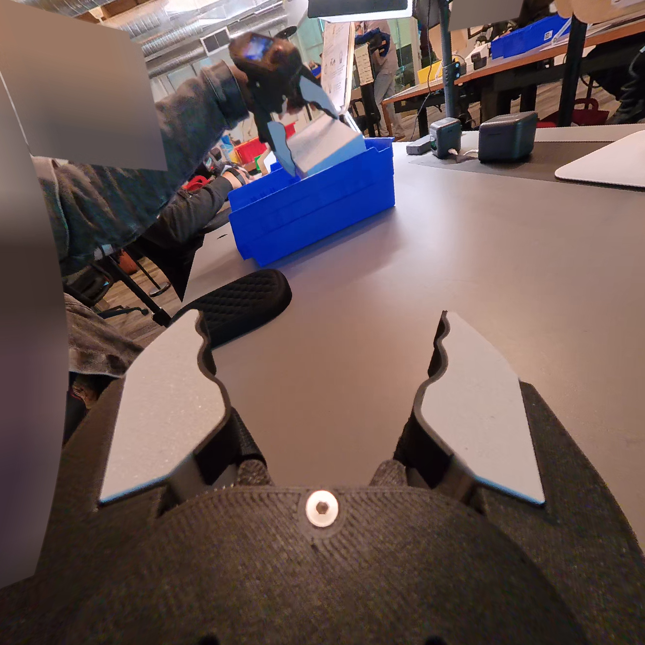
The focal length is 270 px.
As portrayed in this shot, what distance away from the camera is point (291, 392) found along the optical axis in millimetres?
242

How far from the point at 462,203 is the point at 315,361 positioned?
13.25 inches

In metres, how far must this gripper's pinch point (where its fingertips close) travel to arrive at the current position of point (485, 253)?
0.244

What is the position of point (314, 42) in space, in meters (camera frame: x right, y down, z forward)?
(-0.150, -5.081, 4.917)

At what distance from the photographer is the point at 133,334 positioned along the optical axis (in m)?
2.302

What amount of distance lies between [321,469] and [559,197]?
1.344 feet

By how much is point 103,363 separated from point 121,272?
2.705 ft

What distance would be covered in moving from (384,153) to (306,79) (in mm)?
175

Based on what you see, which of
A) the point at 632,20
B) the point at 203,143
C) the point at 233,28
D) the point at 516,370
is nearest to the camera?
the point at 516,370

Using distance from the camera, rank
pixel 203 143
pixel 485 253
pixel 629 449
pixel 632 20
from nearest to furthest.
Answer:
1. pixel 629 449
2. pixel 485 253
3. pixel 203 143
4. pixel 632 20

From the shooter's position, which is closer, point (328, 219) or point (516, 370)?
point (516, 370)

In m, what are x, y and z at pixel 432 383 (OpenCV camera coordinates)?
(0.034, 0.019, 0.083)

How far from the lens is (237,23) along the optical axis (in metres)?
4.996

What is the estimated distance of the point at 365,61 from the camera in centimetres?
293.4

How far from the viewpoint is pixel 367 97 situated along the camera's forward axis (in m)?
3.368

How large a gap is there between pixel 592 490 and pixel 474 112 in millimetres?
3633

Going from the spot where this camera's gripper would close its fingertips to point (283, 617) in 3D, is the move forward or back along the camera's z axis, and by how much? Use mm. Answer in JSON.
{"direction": "back", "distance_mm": 106}

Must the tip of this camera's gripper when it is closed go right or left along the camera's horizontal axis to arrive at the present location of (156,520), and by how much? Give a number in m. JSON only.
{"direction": "left", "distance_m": 0.031}

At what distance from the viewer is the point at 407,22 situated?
468.7 centimetres

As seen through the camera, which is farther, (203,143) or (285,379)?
(203,143)

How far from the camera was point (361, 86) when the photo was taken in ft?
10.850

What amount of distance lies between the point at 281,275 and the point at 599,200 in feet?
1.254

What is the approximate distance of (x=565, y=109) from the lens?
1.155m

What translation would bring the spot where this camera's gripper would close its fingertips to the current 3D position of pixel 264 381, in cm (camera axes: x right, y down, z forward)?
(-5.6, 6.6, 11.9)

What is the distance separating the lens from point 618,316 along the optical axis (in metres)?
0.193

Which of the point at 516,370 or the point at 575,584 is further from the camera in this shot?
the point at 516,370

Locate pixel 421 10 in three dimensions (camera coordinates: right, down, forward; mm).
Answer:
(744, -2355, 2041)
